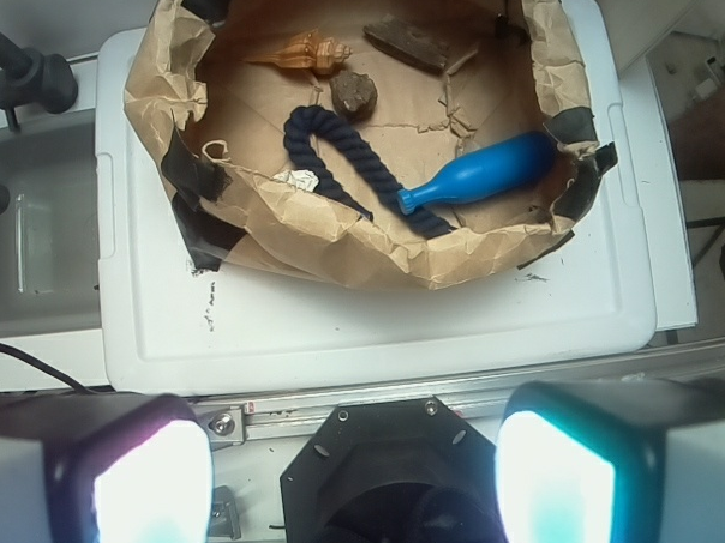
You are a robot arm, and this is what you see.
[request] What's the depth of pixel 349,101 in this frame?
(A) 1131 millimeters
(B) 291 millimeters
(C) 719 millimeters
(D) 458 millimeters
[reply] B
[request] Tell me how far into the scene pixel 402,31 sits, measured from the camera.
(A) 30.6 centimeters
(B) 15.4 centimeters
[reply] A
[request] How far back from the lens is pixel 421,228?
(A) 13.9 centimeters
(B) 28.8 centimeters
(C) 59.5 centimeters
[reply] B
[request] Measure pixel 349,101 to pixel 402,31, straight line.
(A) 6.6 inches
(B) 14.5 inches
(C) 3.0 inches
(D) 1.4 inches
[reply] C
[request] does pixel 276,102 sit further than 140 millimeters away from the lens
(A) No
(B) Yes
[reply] B
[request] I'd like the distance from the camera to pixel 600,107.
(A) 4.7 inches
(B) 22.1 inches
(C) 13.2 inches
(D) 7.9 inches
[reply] C
